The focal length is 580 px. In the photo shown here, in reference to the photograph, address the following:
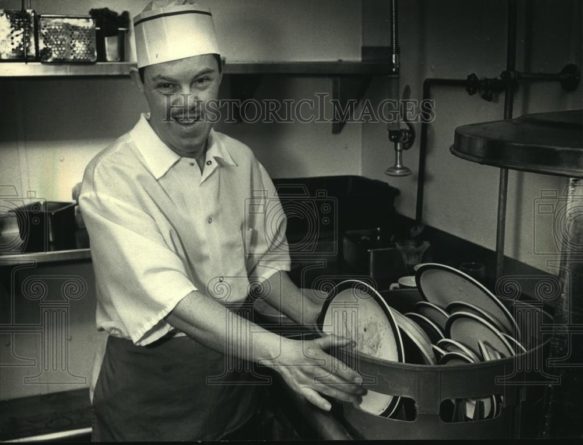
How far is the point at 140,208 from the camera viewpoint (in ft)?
3.90

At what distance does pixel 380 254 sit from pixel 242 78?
2.57ft

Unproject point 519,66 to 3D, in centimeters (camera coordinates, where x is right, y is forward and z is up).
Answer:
(56, 143, 38)

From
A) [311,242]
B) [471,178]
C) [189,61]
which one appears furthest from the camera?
[311,242]

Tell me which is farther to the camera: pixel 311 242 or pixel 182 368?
pixel 311 242

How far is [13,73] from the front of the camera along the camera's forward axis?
1.67 m

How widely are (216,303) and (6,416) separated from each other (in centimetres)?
157

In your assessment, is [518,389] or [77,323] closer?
[518,389]

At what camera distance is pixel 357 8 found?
2.16m

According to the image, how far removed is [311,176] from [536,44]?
1067mm

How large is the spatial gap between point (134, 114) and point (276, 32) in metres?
0.60

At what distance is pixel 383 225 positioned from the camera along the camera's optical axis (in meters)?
1.90

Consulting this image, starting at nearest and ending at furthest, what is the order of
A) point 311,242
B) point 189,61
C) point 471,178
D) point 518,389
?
point 518,389, point 189,61, point 471,178, point 311,242

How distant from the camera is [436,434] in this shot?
0.87 metres

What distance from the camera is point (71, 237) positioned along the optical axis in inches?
74.7

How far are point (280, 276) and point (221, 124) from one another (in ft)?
3.16

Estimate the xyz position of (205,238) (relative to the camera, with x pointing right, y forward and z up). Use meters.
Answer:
(-0.19, 1.32, -0.04)

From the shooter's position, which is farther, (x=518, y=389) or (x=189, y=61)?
(x=189, y=61)

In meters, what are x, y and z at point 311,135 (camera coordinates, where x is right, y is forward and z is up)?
(0.08, 2.28, 0.34)

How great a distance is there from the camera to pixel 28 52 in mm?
1682

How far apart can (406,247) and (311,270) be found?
13.3 inches

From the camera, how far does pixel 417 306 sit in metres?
1.11

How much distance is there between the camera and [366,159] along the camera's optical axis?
2289mm
